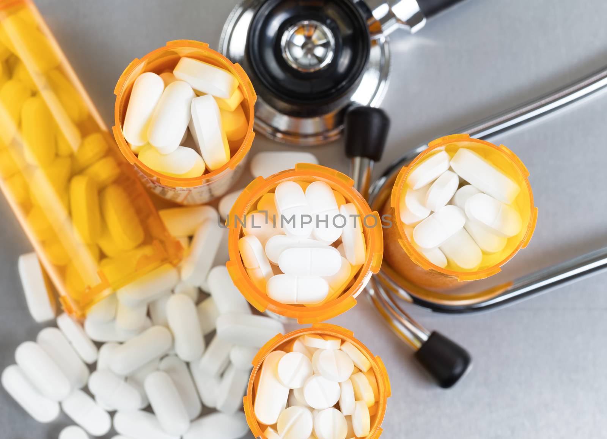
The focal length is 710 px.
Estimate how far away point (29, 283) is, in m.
0.21
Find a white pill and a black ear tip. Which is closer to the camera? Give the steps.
White pill: pixel (209, 132), depth ≈ 17.0 cm
Black ear tip: pixel (444, 359), depth ≈ 19.3 cm
Compare the depths: 17.0 < 19.3
Answer: white pill
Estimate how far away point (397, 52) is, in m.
0.21
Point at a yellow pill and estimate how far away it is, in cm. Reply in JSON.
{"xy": [38, 132], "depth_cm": 19.0}
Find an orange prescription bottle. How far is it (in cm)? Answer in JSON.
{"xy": [236, 148], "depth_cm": 18.4}
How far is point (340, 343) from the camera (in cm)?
17.4
